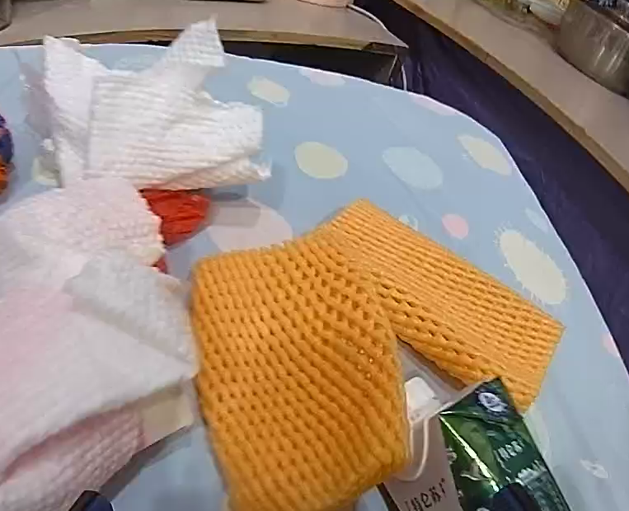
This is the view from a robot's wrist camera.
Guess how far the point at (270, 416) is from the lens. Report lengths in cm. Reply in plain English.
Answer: The distance between the camera and the point at (270, 416) comes out to 16.5 centimeters.
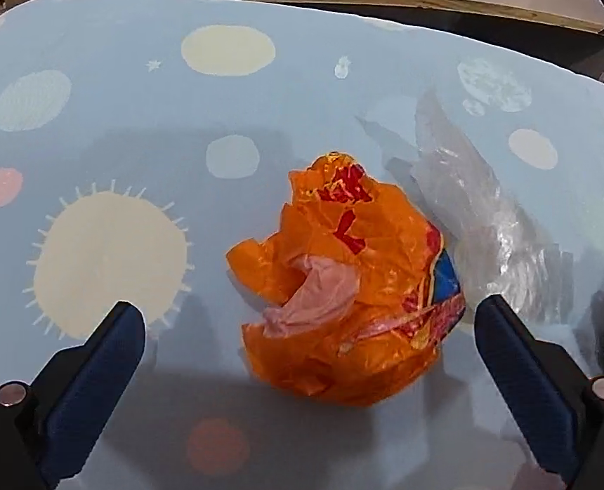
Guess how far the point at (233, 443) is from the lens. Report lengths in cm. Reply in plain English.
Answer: The distance between the camera and the point at (233, 443) comes out to 12.4 centimeters.
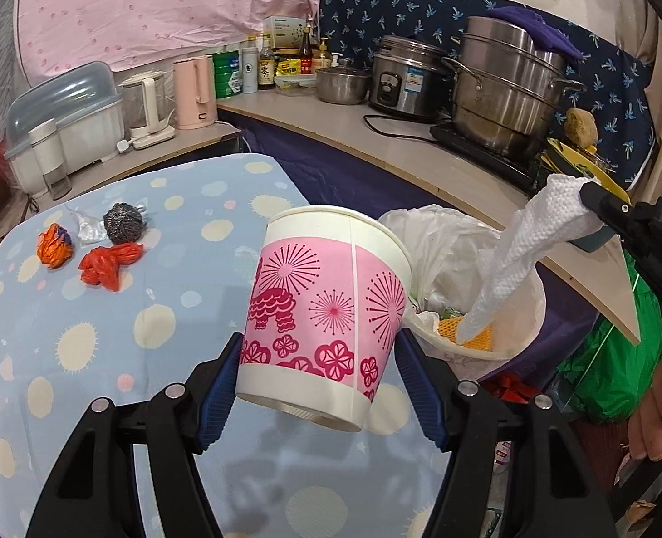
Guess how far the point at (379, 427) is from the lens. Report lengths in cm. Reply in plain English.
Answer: The distance between the camera and the point at (379, 427) comes out to 21.2 centimeters.
